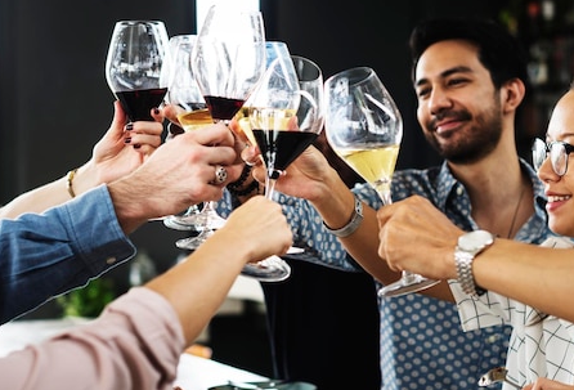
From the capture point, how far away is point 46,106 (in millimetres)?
5773

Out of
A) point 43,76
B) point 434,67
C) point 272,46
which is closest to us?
point 272,46

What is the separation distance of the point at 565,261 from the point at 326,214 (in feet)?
2.66

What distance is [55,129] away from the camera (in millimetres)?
5776

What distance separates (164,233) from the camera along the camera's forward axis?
5.97 m

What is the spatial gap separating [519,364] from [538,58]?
4.34 m

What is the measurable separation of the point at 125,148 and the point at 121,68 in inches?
10.7

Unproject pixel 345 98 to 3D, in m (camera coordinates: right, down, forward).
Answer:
(0.10, -0.16, 1.77)

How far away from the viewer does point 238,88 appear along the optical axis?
158 cm

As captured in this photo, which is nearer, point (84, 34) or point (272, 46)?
point (272, 46)

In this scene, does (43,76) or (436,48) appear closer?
(436,48)

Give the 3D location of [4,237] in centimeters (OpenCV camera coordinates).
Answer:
(-47, 7, 176)

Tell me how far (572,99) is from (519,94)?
1338 mm

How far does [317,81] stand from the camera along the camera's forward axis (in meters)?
1.64

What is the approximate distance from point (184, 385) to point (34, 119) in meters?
3.31

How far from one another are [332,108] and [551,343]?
861 mm

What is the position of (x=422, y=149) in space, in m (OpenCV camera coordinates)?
(0.85, -0.28, 6.71)

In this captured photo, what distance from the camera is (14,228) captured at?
1.77m

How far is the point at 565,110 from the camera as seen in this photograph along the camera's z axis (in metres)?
2.33

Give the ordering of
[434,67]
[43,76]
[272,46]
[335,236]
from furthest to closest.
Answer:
[43,76] → [434,67] → [335,236] → [272,46]

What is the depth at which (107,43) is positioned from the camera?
5.86 m

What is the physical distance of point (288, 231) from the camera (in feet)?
4.58

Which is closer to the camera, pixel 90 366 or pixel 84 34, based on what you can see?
pixel 90 366
